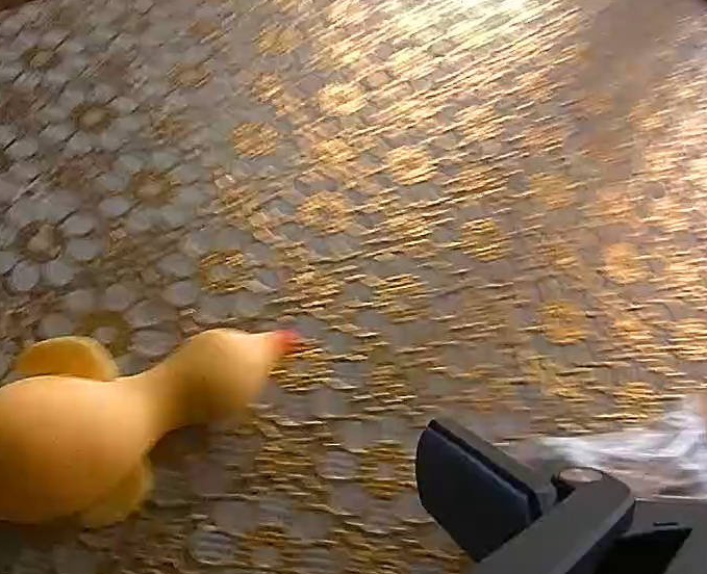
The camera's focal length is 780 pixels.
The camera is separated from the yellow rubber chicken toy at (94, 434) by 0.19 meters.
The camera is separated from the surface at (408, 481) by 0.24 meters.
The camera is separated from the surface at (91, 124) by 0.29 meters.
